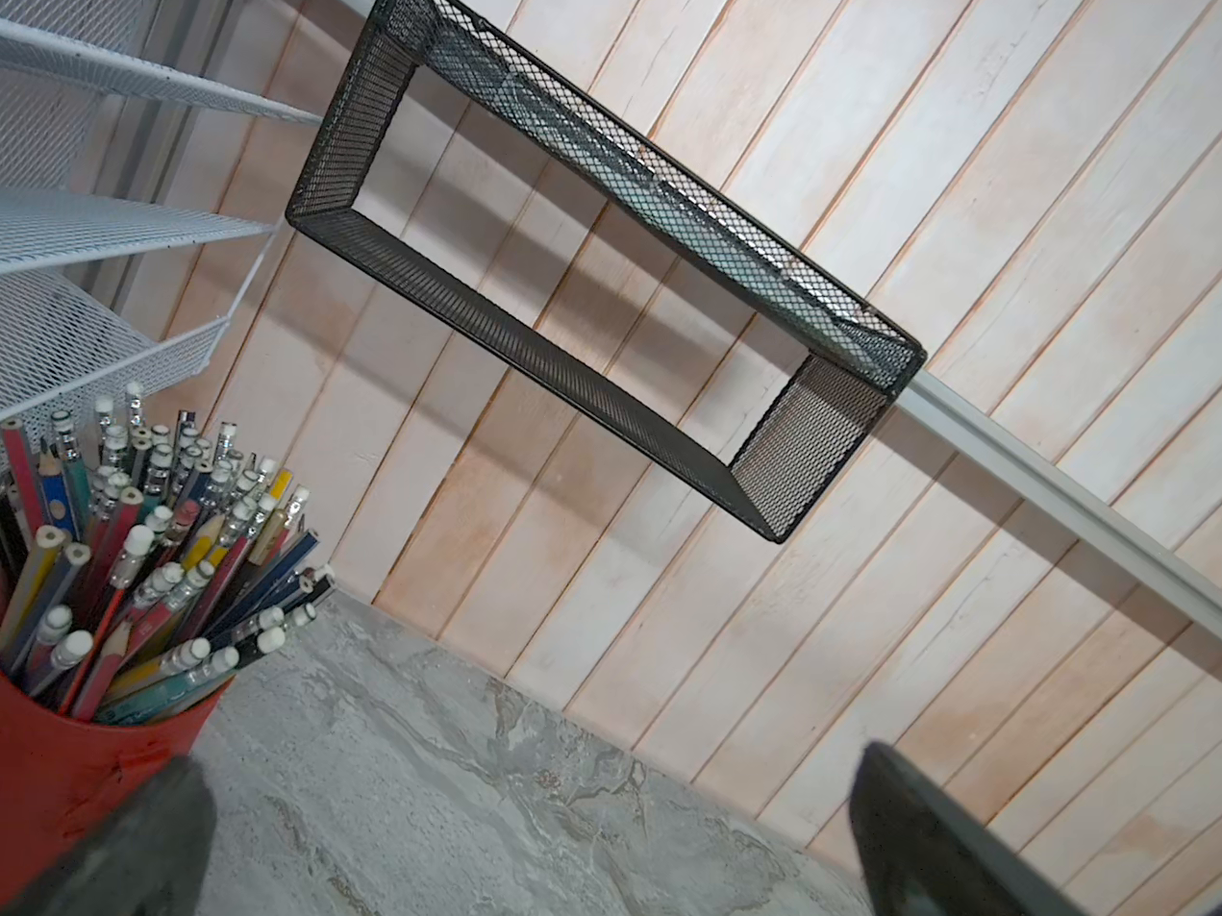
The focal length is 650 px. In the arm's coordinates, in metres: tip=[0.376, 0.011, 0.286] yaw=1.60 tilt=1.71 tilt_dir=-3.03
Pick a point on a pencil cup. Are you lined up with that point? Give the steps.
Pencil cup: pixel (32, 775)
Spot straight below the gripper: below the picture
Gap right in the picture ≈ -0.096 m
Gap up in the picture ≈ 0.104 m
Picture right, in the arm's axes = (cos(yaw), sin(yaw)) = (cos(1.60), sin(1.60)) = (-0.029, 1.000)
Picture up, in the arm's axes = (-sin(yaw), cos(yaw)) = (-1.000, -0.029)
Move = gap right × picture right + gap up × picture up = -0.096 × (-0.029, 1.000) + 0.104 × (-1.000, -0.029) = (-0.101, -0.099) m
Target = tip + move = (0.376, 0.011) + (-0.101, -0.099) = (0.275, -0.088) m
Length of the move = √((-0.101)² + (-0.099)²) = 0.141 m
Lined up (within 0.02 m)? 0.141 ≥ 0.02, so no
